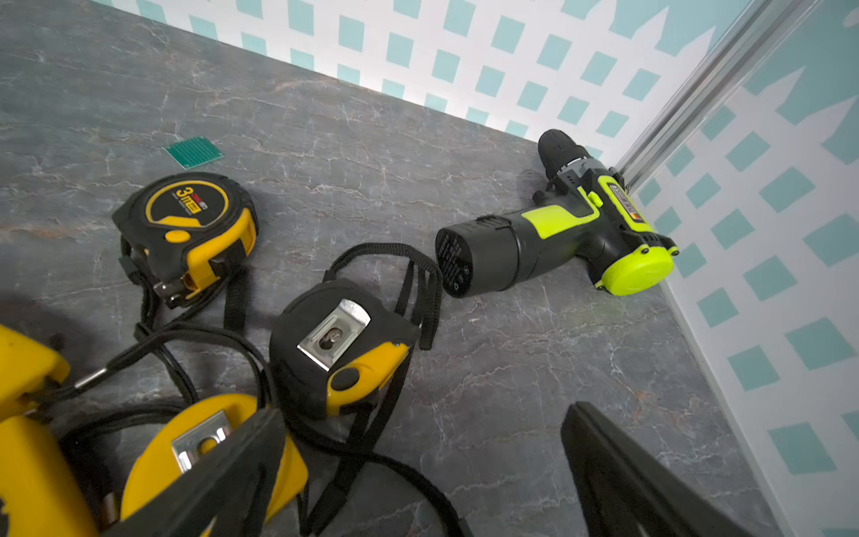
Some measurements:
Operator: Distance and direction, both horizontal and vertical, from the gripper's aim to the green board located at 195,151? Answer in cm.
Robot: Left 18.3 cm, then up 5.3 cm.
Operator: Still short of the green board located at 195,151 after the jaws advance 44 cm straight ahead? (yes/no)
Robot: No.
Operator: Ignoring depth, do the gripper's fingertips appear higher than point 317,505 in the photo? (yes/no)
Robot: Yes.
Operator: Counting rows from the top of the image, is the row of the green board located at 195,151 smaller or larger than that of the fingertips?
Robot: Smaller.
